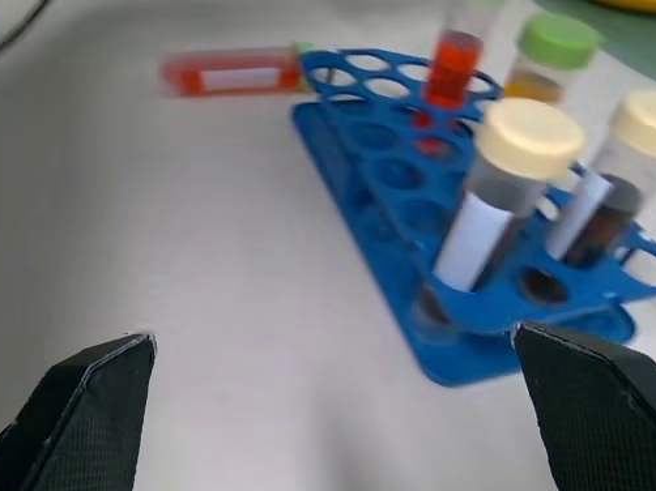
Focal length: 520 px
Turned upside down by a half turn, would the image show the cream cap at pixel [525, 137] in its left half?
Yes.
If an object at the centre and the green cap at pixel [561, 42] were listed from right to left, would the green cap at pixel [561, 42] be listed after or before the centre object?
Before.
